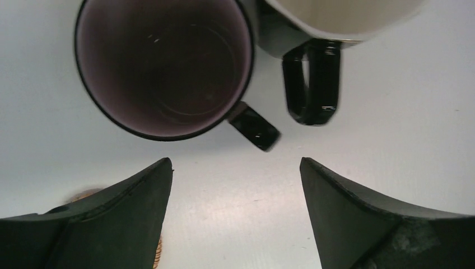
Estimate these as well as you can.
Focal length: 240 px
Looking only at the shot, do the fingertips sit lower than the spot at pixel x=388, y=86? yes
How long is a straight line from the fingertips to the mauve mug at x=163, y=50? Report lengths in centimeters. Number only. 11.2
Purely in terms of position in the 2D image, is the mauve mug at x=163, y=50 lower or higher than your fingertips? higher
